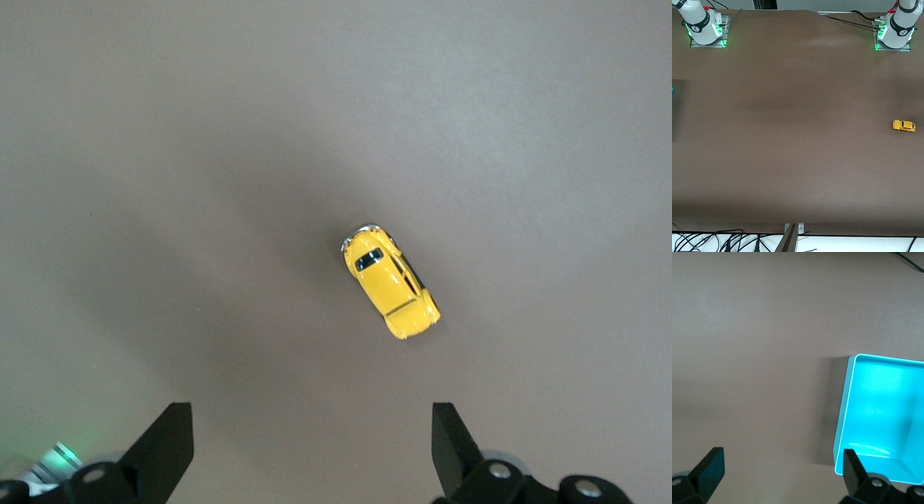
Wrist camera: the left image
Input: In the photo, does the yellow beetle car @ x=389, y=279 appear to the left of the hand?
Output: no
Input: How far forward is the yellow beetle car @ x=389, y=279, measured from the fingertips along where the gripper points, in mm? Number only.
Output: 179
